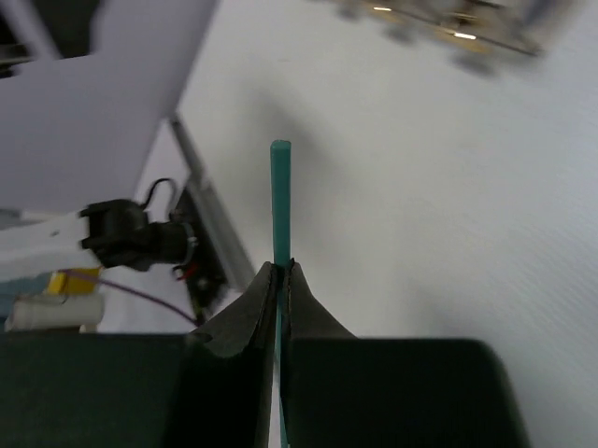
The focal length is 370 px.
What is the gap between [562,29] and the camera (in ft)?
0.733

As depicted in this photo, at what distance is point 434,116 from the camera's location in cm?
28.4

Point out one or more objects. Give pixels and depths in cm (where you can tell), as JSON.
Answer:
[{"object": "containers", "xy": [439, 26]}, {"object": "green chopstick", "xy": [280, 201], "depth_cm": 13.2}]

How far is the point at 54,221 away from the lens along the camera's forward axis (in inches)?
18.03

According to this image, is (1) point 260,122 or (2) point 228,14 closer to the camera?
(1) point 260,122

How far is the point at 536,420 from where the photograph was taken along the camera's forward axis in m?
0.215

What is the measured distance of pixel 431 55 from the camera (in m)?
0.291

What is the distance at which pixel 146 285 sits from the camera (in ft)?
2.382

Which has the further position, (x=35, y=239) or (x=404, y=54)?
(x=35, y=239)

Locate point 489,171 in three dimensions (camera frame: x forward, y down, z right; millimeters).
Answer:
(249, -40, 130)

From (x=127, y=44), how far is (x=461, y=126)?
0.586m

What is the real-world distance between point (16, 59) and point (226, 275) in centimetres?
32.9

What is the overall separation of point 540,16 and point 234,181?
14.69 inches

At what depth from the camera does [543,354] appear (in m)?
0.216

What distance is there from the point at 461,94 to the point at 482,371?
0.282 meters

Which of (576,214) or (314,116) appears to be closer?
(576,214)

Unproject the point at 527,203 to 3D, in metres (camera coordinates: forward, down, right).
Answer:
(0.230, -0.016, 0.145)

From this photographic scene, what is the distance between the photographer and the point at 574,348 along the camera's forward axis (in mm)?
205
